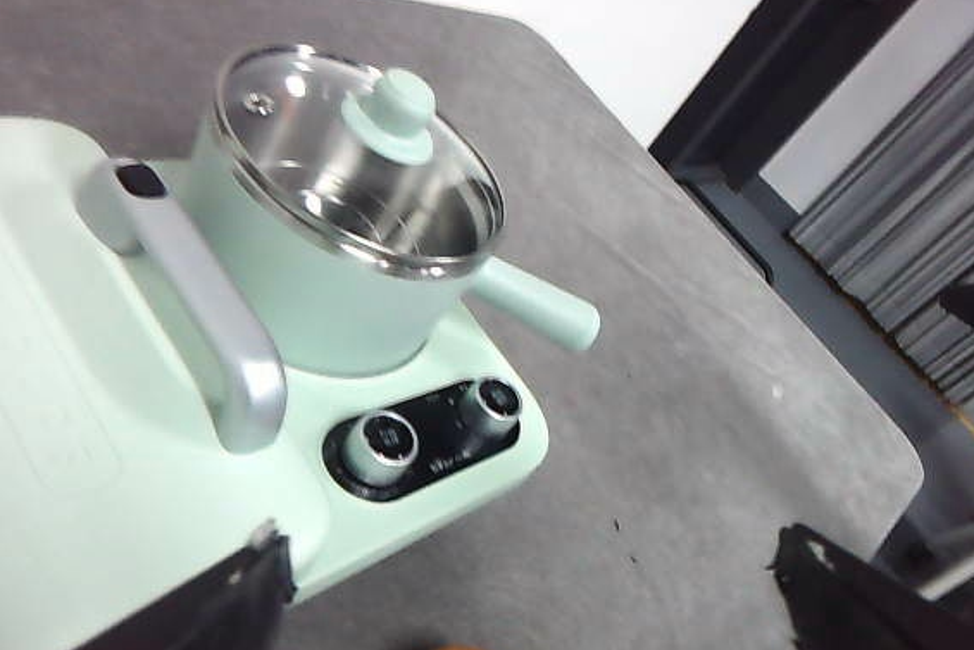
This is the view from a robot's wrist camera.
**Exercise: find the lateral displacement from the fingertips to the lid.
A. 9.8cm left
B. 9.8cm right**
A.

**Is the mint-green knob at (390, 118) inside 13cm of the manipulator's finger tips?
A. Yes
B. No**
B.

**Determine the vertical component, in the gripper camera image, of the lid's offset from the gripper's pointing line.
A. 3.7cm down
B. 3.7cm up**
B.

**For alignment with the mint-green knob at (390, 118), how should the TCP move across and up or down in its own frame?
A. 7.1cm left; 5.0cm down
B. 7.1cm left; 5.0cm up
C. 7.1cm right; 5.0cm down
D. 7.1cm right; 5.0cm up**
B.

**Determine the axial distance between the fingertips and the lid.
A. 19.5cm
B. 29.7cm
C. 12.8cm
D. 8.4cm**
B.

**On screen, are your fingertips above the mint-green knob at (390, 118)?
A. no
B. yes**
A.

